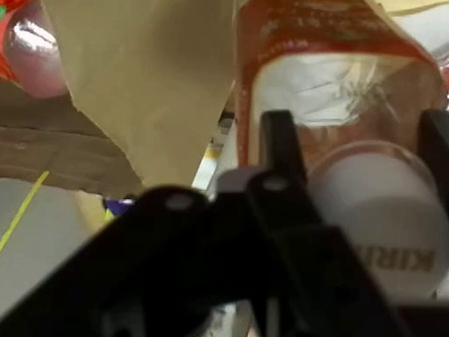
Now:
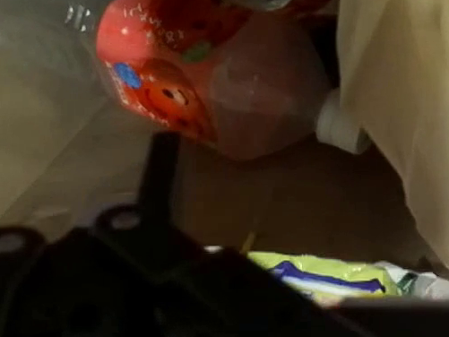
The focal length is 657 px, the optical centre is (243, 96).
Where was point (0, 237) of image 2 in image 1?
on the gripper
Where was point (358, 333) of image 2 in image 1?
on the gripper
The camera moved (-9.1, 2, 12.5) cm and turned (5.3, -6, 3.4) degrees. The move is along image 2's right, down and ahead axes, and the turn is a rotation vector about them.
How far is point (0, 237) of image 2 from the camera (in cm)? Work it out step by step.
Same point in image 1: it moves with the camera, so can't triangulate
Depth by eye ~ 10.7 cm
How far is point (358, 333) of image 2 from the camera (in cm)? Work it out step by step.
Same point in image 1: it moves with the camera, so can't triangulate
Depth by eye ~ 8.0 cm
